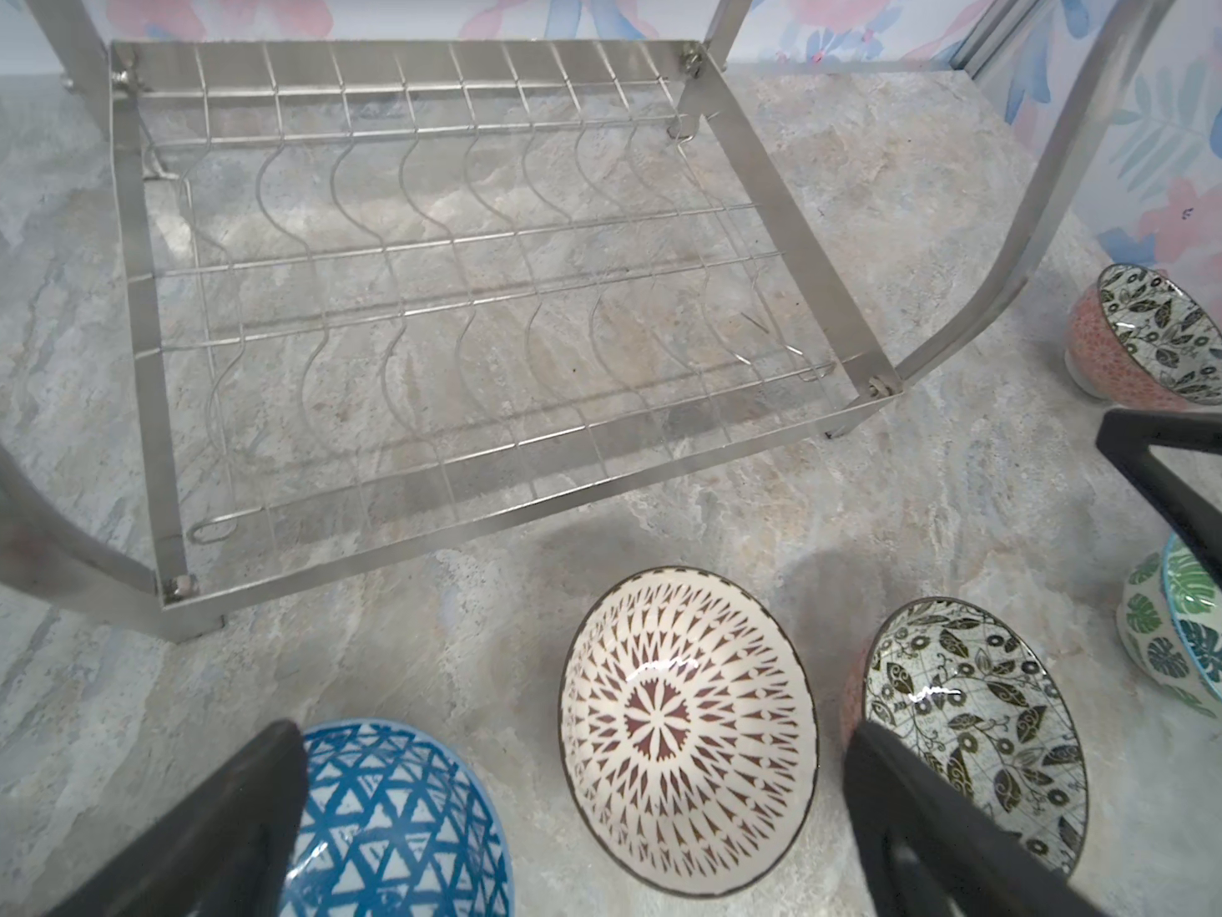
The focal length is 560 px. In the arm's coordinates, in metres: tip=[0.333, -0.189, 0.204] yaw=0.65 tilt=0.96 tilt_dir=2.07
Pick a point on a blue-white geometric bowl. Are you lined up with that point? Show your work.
Blue-white geometric bowl: at (401, 835)
Where the gripper would land, going straight down: (491, 747)
Offset right in the image ≈ -0.037 m
Offset up in the image ≈ -0.030 m
Image right, in the arm's axes = (cos(yaw), sin(yaw)) = (cos(0.65), sin(0.65)) = (0.796, 0.605)
Image up, in the arm's axes = (-sin(yaw), cos(yaw)) = (-0.605, 0.796)
Move = offset right × image right + offset up × image up = -0.037 × (0.796, 0.605) + (-0.030) × (-0.605, 0.796) = (-0.011, -0.046) m
Goal = tip + move = (0.333, -0.189) + (-0.011, -0.046) = (0.322, -0.235) m
Length of the move = √((-0.011)² + (-0.046)²) = 0.047 m
Lined up (within 0.02 m)? 0.047 ≥ 0.02, so no
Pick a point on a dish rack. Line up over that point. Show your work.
Dish rack: at (490, 299)
Where the gripper would land, going straight down: (491, 747)
Offset right in the image ≈ -0.016 m
Offset up in the image ≈ 0.236 m
Image right, in the arm's axes = (cos(yaw), sin(yaw)) = (cos(0.65), sin(0.65)) = (0.796, 0.605)
Image up, in the arm's axes = (-sin(yaw), cos(yaw)) = (-0.605, 0.796)
Move = offset right × image right + offset up × image up = -0.016 × (0.796, 0.605) + 0.236 × (-0.605, 0.796) = (-0.156, 0.178) m
Goal = tip + move = (0.333, -0.189) + (-0.156, 0.178) = (0.177, -0.011) m
Length of the move = √((-0.156)² + 0.178²) = 0.237 m
Already lined up (within 0.02 m)? 0.237 ≥ 0.02, so no
